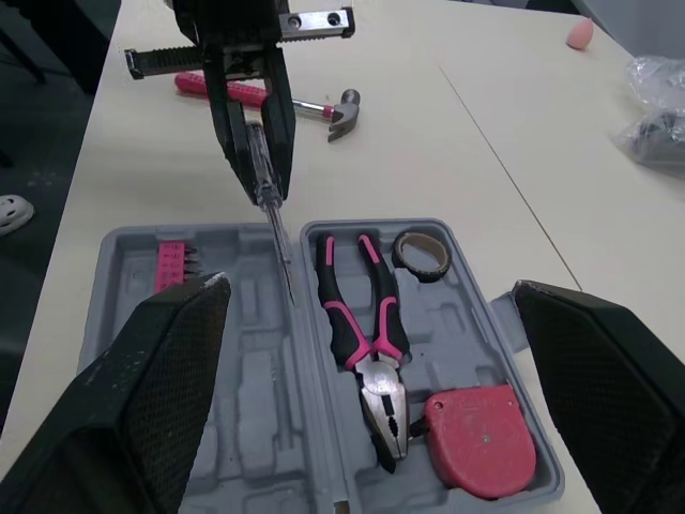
The camera depth at the spot at (385, 346) is 25 cm.
The camera depth at the pink-handled hammer at (318, 109) is 42 cm.
The camera depth at the spot at (219, 119) is 20 cm.
The camera depth at the spot at (352, 245) is 32 cm.
The camera depth at the spot at (485, 352) is 27 cm.
